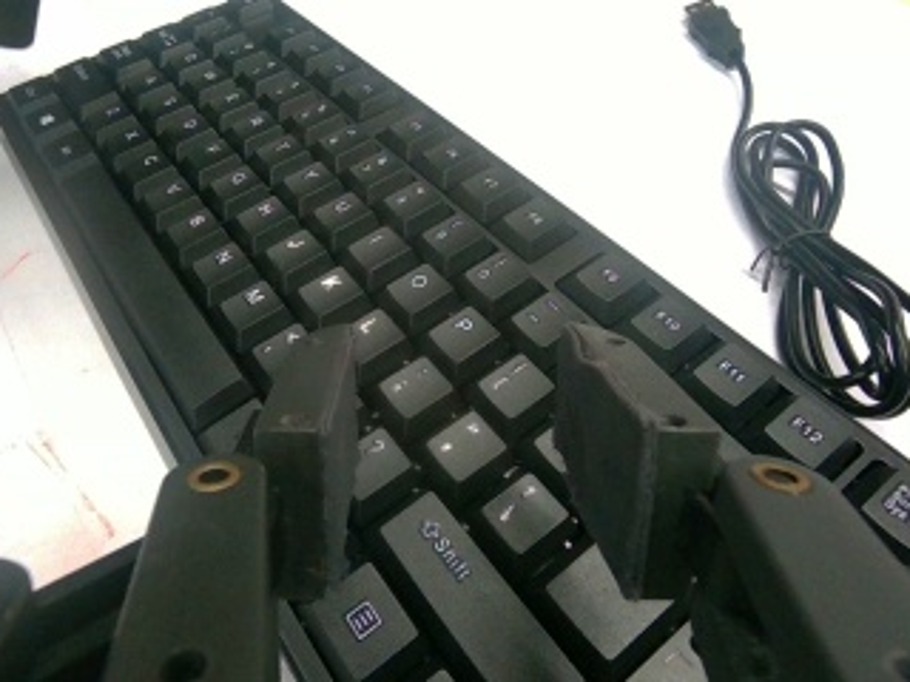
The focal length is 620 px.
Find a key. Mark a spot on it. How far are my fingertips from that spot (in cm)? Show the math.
Where the fingertips would meet: pixel (451, 376), depth ≈ 11.2 cm
Key: pixel (482, 623), depth ≈ 11.5 cm
Forward = object depth - fingertip depth = 11.5 - 11.2 = 0.3 cm
Right of the fingertips ≈ 0.6 cm
Down from the fingertips ≈ 4.7 cm
Distance = √(forward² + right² + down²) = √(0.3² + 0.6² + 4.7²) = 4.7 cm
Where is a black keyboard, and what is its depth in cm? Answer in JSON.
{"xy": [277, 206], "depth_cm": 18.6}
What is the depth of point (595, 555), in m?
0.12
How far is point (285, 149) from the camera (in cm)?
20.2
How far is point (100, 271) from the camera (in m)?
0.18
